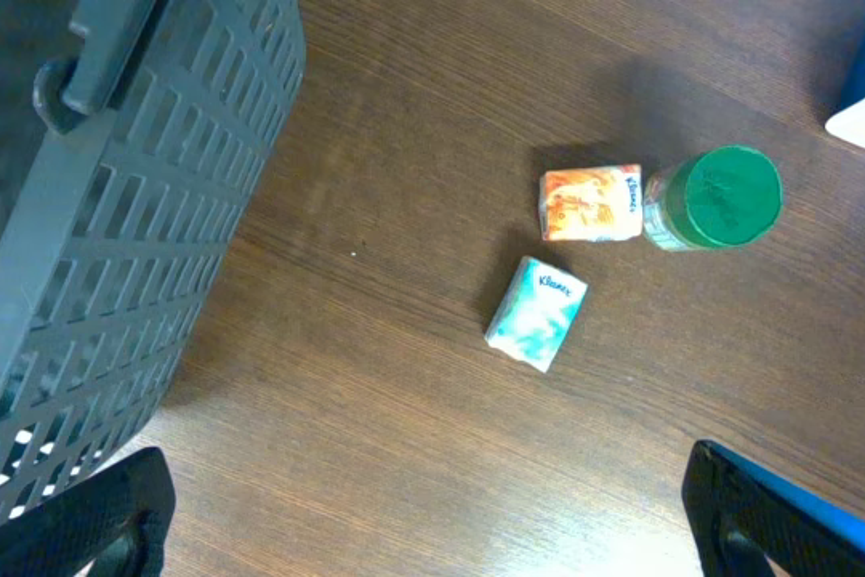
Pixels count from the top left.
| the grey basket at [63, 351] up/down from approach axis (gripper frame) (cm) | down: 4.4 |
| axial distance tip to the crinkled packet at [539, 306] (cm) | 27.4 |
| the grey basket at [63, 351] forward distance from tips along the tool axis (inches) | 4.2 |
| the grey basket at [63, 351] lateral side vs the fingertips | left |
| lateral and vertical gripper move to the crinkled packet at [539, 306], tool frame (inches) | right: 3.1, down: 4.4 |
